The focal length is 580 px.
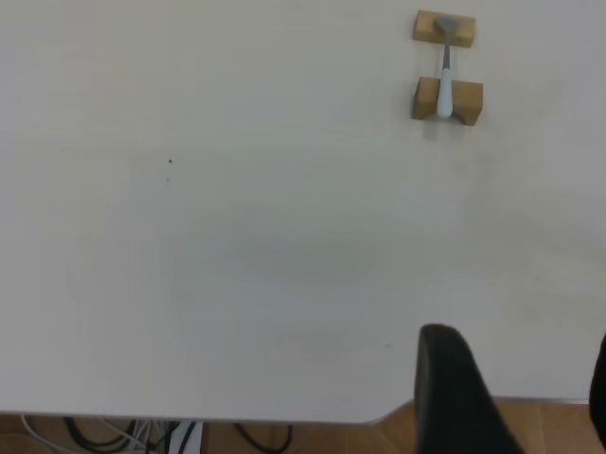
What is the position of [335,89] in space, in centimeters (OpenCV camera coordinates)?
(2.7, -14.9, 59.8)

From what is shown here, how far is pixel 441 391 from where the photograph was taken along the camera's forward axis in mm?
95

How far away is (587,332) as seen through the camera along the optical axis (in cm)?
48.9

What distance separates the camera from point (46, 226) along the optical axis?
53.1 cm

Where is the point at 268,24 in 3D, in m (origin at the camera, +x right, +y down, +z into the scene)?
(-0.045, -0.229, 0.636)

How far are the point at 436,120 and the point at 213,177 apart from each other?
0.747 feet

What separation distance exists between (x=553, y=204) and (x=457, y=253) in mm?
105

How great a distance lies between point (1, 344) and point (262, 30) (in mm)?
402

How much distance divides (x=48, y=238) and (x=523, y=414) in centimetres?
113.2

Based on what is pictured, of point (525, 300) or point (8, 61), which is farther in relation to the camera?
point (8, 61)

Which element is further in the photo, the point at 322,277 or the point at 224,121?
the point at 224,121

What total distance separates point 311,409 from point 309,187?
0.665 ft

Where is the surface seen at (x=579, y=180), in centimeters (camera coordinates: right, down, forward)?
(25.5, -5.1, 55.2)

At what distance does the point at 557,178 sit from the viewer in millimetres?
553

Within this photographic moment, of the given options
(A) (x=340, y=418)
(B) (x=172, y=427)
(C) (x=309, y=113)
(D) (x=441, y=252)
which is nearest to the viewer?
(A) (x=340, y=418)

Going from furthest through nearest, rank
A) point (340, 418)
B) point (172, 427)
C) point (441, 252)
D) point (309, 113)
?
point (172, 427) → point (309, 113) → point (441, 252) → point (340, 418)

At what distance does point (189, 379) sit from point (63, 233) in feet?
0.595

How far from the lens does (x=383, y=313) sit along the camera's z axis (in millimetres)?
496

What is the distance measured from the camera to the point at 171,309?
1.633ft

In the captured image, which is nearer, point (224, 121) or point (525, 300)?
point (525, 300)

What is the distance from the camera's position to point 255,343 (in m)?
0.485

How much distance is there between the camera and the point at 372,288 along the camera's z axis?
50.6 cm

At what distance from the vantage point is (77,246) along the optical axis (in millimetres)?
523
